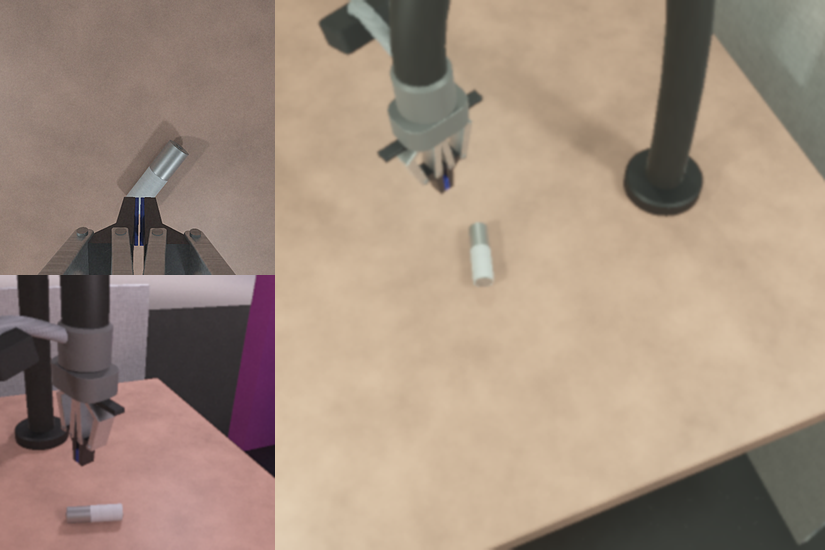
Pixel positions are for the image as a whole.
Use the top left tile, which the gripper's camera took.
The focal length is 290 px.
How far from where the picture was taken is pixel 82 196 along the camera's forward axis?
271 mm

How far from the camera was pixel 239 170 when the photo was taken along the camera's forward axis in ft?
0.881

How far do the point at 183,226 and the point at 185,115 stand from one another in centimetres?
11.3

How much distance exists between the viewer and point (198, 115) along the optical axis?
0.825 ft

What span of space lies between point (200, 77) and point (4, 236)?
0.773 ft

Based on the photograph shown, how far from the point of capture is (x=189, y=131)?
25.6 centimetres

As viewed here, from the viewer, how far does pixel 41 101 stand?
244 millimetres

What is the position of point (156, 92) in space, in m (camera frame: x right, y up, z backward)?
(0.017, 0.038, -0.245)

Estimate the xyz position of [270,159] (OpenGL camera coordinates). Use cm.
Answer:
(12.5, -2.1, -26.7)

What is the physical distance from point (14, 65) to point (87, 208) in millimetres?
142

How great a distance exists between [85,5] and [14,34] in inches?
2.37

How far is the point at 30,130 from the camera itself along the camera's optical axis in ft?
0.823

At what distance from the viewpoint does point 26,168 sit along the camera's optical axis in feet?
0.856

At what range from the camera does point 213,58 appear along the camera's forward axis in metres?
0.238

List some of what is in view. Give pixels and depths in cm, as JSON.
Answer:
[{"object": "battery", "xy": [159, 171], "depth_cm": 24.4}]
